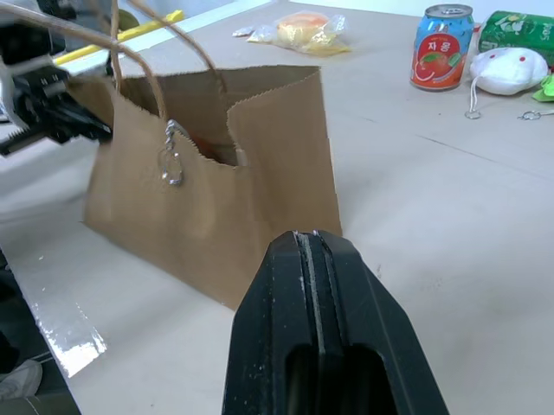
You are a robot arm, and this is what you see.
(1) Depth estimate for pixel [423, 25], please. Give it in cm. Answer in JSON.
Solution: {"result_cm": 41.1}
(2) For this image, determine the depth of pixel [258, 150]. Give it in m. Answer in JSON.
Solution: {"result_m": 0.174}
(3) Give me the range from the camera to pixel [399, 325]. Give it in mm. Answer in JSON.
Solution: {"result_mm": 62}
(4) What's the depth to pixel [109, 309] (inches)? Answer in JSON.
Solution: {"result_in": 10.2}
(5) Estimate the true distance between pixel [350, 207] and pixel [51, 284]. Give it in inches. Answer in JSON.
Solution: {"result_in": 10.3}
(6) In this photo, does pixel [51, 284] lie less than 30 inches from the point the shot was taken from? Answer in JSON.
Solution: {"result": true}
